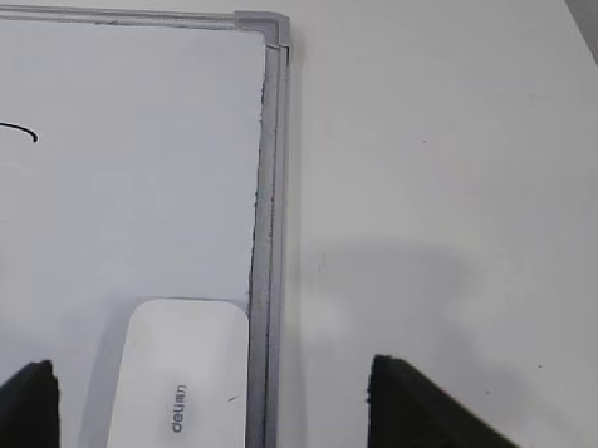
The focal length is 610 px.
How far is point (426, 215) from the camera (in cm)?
39.9
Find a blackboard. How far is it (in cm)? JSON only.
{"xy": [268, 218], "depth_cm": 39.4}
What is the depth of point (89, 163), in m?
0.422
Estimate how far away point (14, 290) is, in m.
0.360
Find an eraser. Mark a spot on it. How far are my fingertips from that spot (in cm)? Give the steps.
Where the fingertips would meet: pixel (211, 400), depth ≈ 12.1 cm
Eraser: pixel (175, 437), depth ≈ 27.2 cm
Forward = object depth - fingertip depth = 27.2 - 12.1 = 15.1 cm
Right of the fingertips ≈ -1.8 cm
Down from the fingertips ≈ 4.8 cm
Distance = sqrt(forward^2 + right^2 + down^2) = sqrt(15.1^2 + (-1.8)^2 + 4.8^2) = 15.9 cm
